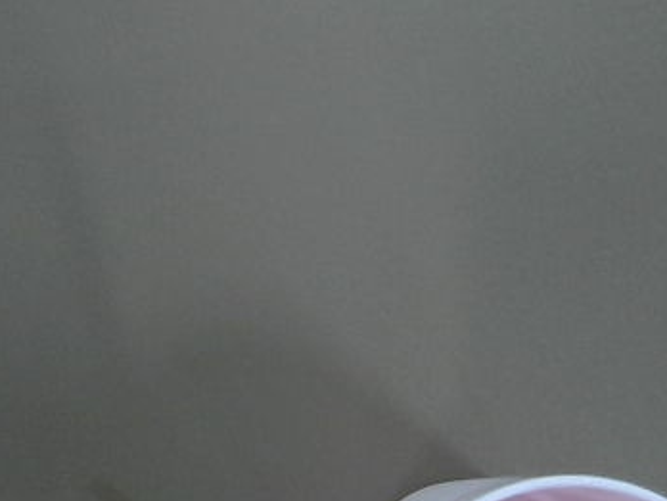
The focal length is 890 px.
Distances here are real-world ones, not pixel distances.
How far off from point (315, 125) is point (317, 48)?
2.2 cm

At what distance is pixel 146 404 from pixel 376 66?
0.362 ft

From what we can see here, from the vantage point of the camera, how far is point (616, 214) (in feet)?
0.820

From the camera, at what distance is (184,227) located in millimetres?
236

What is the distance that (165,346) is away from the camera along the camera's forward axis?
0.761ft

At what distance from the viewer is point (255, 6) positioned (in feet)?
0.809

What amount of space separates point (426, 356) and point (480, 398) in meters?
0.018

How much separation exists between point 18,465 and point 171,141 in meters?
0.092

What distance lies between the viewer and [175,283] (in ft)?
0.768

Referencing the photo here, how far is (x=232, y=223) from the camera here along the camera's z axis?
0.781 ft

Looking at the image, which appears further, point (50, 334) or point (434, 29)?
point (434, 29)

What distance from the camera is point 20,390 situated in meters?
0.226

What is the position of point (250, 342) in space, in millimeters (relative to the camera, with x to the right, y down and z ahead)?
(-22, 24, 234)

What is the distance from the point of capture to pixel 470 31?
252 mm

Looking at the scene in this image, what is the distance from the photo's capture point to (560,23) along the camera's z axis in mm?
256

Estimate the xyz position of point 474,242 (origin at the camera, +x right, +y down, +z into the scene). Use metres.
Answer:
(0.038, -0.002, 0.244)

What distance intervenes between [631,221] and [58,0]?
6.68 inches

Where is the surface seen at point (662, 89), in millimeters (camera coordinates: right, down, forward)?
(94, -46, 257)

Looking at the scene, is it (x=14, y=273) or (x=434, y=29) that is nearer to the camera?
(x=14, y=273)

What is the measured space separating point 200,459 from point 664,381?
0.126m

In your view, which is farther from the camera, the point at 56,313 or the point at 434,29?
the point at 434,29
